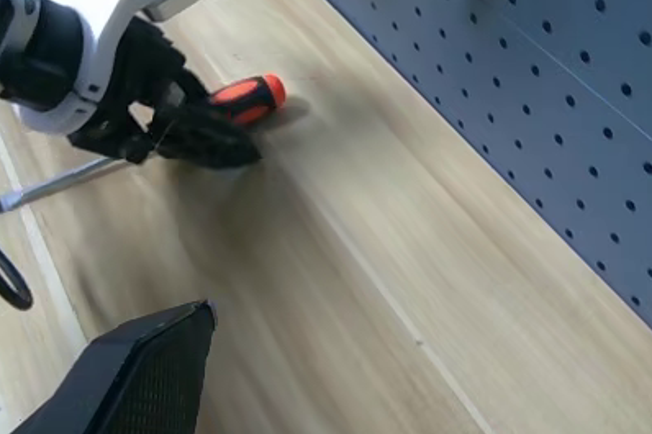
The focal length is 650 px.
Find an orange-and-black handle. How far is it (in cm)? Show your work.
Position in the image: (244, 100)
Endpoints: (241, 81), (258, 120)
Size in the image = sqrt((258 - 241)^2 + (120 - 81)^2) = 43 px
Physical size ≈ 2.5 cm
Distance from the camera = focal length * physical size / size in the image = 650 * 2.5 / 43 = 37.8 cm
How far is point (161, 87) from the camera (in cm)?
32.8
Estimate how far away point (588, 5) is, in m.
0.251
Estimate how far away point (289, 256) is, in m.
0.333
